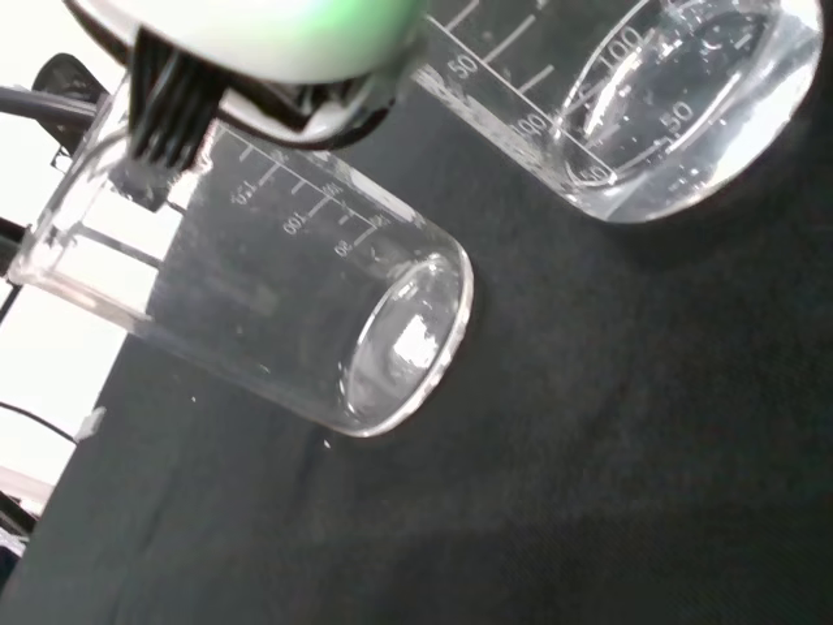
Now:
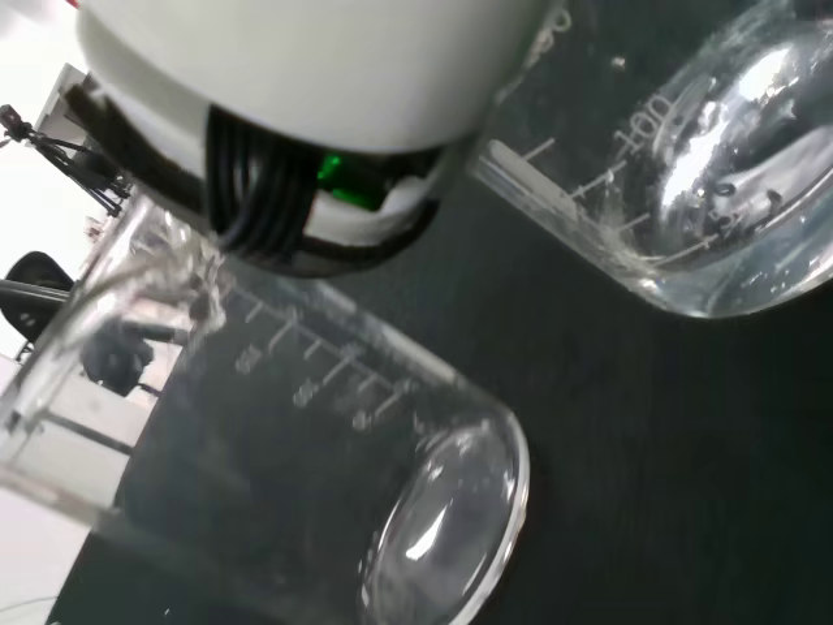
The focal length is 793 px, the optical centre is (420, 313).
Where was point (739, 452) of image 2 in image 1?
[617, 287]
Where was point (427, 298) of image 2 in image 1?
[418, 142]
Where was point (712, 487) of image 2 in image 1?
[593, 312]
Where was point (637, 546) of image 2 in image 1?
[536, 354]
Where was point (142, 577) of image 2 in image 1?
[172, 371]
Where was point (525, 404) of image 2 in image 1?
[479, 242]
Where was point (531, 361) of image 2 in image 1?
[490, 206]
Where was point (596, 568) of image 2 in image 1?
[506, 369]
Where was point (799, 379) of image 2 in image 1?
[669, 232]
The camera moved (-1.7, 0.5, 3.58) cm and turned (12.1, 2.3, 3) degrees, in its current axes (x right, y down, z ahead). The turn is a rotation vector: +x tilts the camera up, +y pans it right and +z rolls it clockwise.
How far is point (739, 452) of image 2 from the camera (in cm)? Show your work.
Same point in image 1: (617, 287)
Lens distortion: small
Corrected for the turn = (617, 287) rotated by (-12.1, -2.3, -3) degrees = (589, 446)
Parallax in x = 589 − 739 = -150 px
Pixels from centre = 589 − 420 = 169 px
Depth = (focal length × move right − pixels from centre × move ahead) / parallax = (793 × (-1.7) − 169 × 3.58) / (-150) = (-1348.1 − 605.02) / (-150) = -1953.12 / (-150) = 13.0 cm
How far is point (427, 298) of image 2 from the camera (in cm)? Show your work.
Same point in image 1: (418, 142)
Lens distortion: small
Corrected for the turn = (418, 142) rotated by (-12.1, -2.3, -3) degrees = (382, 313)
Parallax in x = 382 − 427 = -45 px
Pixels from centre = 382 − 420 = -38 px
Depth = (focal length × move right − pixels from centre × move ahead) / parallax = (793 × (-1.7) − (-38) × 3.58) / (-45) = (-1348.1 − (-136.04)) / (-45) = -1212.06 / (-45) = 26.9 cm
